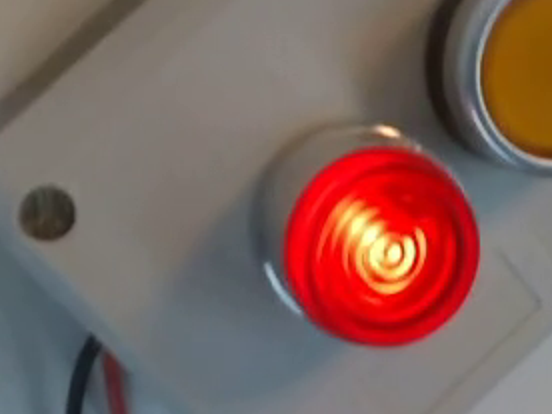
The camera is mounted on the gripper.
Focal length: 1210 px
Question: What's the camera depth reading for the box at pixel (235, 53) (centimetres)? No need to be exact. Just the number.
Answer: 15

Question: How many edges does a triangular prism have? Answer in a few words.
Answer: Nine edges

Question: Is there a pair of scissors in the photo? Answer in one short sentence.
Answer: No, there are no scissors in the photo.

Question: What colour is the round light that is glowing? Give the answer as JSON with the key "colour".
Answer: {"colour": "red"}

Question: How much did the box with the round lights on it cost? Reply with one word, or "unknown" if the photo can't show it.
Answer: Unknown

